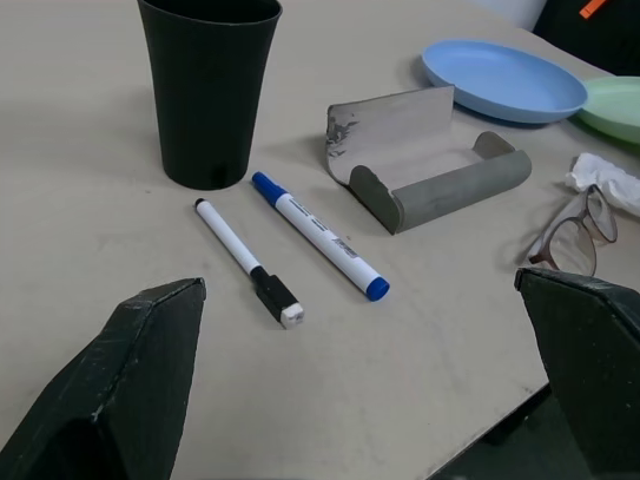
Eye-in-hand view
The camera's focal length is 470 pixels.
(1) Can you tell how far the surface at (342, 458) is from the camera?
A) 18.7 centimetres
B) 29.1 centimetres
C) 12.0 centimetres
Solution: A
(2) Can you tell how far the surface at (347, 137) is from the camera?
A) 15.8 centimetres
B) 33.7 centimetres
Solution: B
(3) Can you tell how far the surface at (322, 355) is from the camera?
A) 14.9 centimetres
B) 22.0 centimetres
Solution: B
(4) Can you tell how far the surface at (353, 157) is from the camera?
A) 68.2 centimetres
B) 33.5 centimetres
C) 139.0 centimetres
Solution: B
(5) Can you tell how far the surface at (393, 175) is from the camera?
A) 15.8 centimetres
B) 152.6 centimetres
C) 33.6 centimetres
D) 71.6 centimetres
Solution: C
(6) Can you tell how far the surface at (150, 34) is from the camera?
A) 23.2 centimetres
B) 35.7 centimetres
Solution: A
